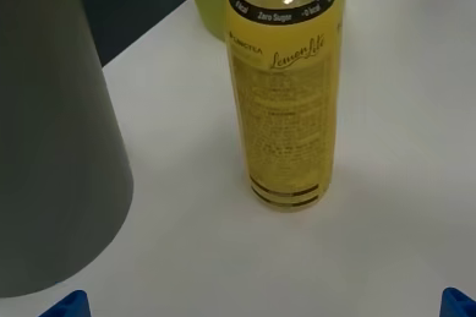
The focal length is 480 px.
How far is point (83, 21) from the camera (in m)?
0.270
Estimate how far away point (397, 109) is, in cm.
41.1
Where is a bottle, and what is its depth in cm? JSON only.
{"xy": [283, 29], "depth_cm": 23.0}
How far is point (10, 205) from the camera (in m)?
0.259
